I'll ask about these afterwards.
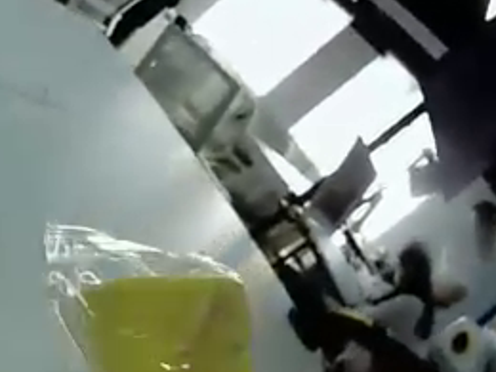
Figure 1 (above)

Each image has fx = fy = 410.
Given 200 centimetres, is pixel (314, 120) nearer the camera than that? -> no
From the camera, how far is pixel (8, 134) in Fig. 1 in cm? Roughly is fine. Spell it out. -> thirty-eight centimetres
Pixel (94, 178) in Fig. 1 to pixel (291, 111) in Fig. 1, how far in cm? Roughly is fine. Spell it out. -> four hundred thirty-eight centimetres
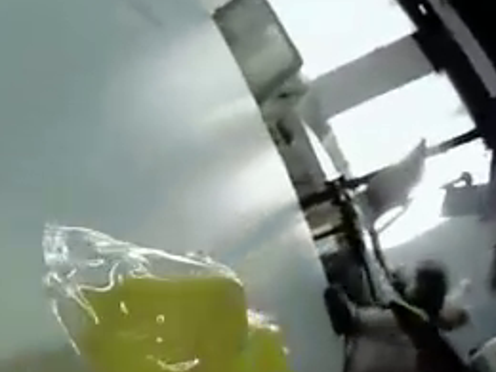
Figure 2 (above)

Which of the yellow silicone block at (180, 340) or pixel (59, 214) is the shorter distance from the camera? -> the yellow silicone block at (180, 340)
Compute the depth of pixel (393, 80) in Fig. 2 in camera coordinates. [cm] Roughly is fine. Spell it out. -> four hundred forty-six centimetres
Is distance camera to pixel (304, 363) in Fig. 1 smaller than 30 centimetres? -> no
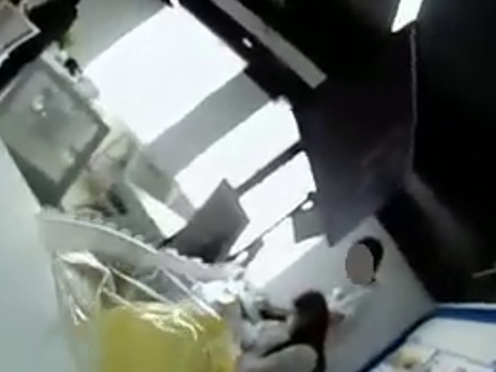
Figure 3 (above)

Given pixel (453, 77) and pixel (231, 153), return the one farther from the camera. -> pixel (231, 153)
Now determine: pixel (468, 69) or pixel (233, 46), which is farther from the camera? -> pixel (233, 46)
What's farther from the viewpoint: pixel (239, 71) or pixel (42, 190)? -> pixel (239, 71)
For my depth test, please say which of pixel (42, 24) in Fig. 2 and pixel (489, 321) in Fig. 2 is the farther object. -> pixel (489, 321) in Fig. 2
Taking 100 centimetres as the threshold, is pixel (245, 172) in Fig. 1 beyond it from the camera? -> yes
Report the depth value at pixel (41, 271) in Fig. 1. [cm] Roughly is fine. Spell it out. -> thirty centimetres
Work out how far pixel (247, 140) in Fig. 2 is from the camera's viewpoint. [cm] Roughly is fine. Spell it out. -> sixty-seven centimetres
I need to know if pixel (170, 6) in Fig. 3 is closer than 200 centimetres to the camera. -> no
